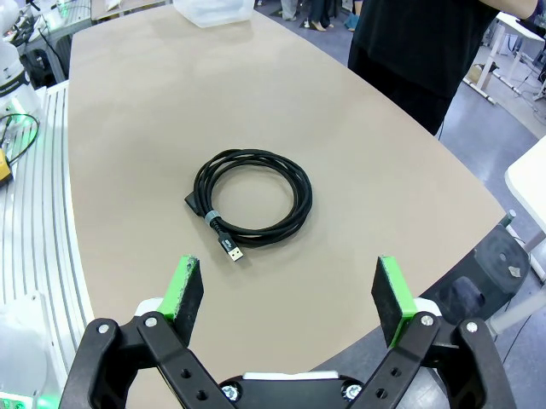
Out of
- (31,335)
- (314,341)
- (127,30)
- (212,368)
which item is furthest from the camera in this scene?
(127,30)

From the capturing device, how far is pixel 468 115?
220.5cm

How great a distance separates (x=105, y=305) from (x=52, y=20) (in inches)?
74.29

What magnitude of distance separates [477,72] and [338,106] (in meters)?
3.11

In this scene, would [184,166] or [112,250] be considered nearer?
[112,250]

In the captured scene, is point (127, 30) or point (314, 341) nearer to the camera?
point (314, 341)

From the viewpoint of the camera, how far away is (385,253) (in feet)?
1.19

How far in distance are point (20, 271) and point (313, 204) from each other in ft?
1.87

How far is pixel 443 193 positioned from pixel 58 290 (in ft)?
2.20

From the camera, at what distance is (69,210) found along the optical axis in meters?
0.54

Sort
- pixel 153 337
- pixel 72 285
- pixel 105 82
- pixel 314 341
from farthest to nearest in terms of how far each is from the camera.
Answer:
1. pixel 105 82
2. pixel 72 285
3. pixel 314 341
4. pixel 153 337

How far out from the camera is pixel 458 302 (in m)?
1.14

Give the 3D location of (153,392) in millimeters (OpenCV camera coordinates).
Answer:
(-120, 178, 253)

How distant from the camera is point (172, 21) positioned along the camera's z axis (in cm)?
79.0

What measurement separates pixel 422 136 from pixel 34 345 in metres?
0.76

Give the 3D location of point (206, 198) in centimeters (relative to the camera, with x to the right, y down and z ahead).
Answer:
(-8.4, -1.8, 37.8)

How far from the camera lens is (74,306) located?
432 millimetres

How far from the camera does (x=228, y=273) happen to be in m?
0.34

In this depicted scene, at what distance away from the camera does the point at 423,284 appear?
0.34 metres

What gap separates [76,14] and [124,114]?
1.86 m

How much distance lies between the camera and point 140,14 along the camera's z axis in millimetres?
860

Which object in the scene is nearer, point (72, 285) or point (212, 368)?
point (212, 368)

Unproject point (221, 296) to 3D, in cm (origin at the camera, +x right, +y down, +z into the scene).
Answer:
(-5.7, 9.0, 32.0)
